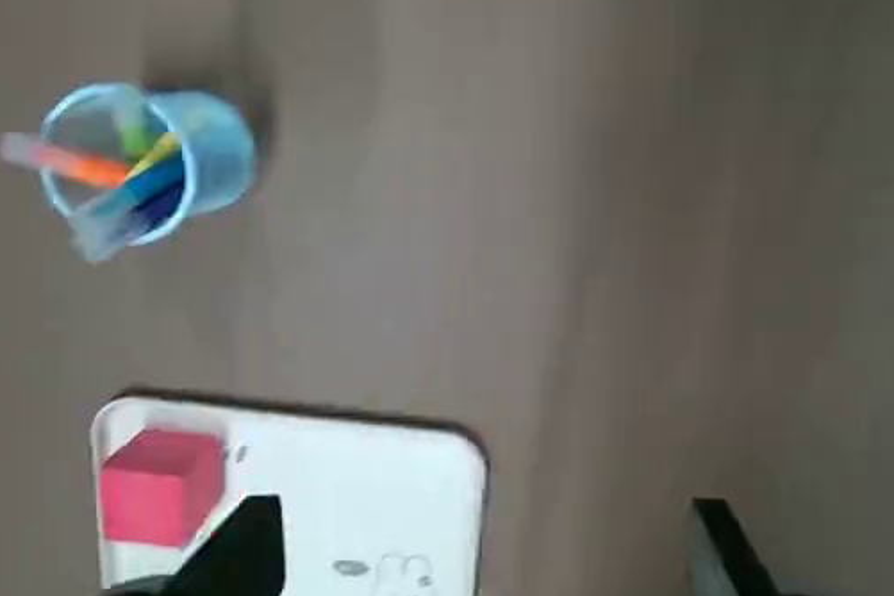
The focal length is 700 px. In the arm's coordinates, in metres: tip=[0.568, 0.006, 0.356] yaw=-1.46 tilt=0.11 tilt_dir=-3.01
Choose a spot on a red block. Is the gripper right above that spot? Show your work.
Red block: pixel (161, 484)
Spot straight below the gripper: (522, 239)
Offset right in the picture ≈ -0.253 m
Offset up in the picture ≈ -0.161 m
Picture right, in the arm's axes = (cos(yaw), sin(yaw)) = (cos(-1.46), sin(-1.46)) = (0.111, -0.994)
Picture up, in the arm's axes = (-sin(yaw), cos(yaw)) = (0.994, 0.111)
Move = offset right × picture right + offset up × picture up = -0.253 × (0.111, -0.994) + (-0.161) × (0.994, 0.111) = (-0.188, 0.234) m
Goal = tip + move = (0.568, 0.006) + (-0.188, 0.234) = (0.380, 0.240) m
Distance to move = √((-0.188)² + 0.234²) = 0.300 m
Lined up (within 0.02 m)? 0.300 ≥ 0.02, so no
